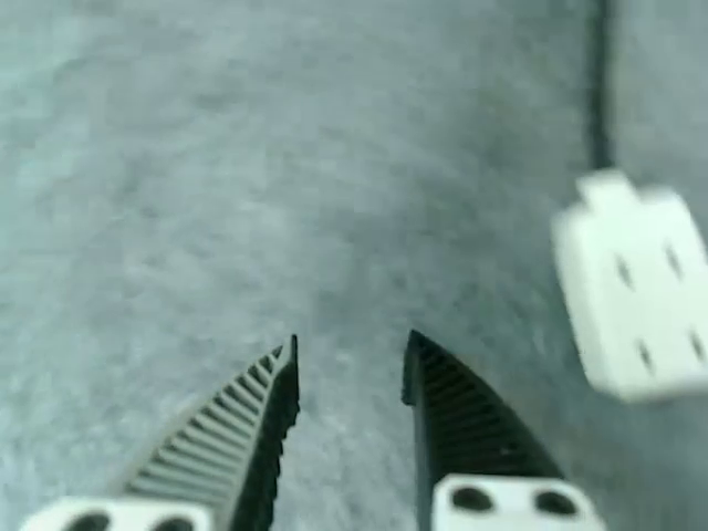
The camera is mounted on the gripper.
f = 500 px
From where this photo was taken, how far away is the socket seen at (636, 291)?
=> roughly 11.5 cm
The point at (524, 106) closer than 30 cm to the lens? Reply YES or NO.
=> YES
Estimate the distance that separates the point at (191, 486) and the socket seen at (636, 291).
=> roughly 10.1 cm
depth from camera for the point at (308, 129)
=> roughly 13.1 cm
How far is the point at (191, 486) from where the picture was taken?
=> roughly 7.9 cm
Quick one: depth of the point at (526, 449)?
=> roughly 8.2 cm
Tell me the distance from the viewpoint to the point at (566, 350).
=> roughly 13.2 cm
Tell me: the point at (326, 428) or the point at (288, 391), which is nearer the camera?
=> the point at (288, 391)
